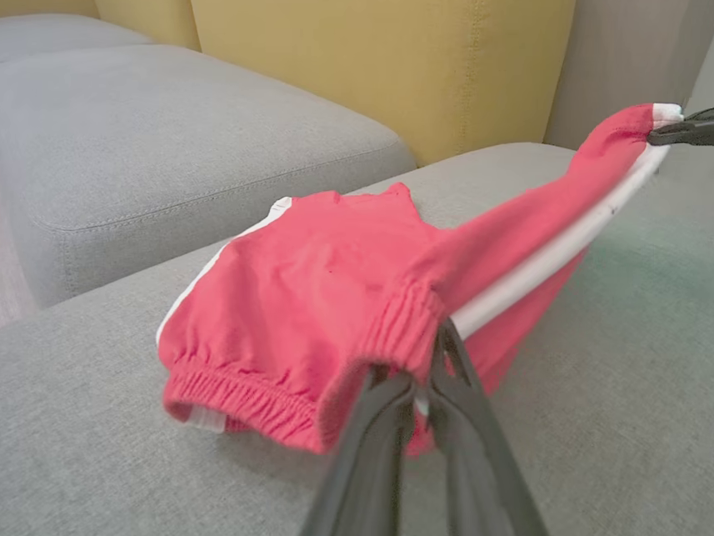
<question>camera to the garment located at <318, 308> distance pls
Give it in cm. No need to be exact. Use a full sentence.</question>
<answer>The garment located at <318, 308> is at a depth of 25 centimeters.</answer>
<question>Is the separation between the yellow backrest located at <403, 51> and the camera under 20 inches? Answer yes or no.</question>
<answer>No</answer>
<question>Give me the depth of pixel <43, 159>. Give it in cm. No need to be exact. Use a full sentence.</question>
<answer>The depth of pixel <43, 159> is 60 centimeters.</answer>
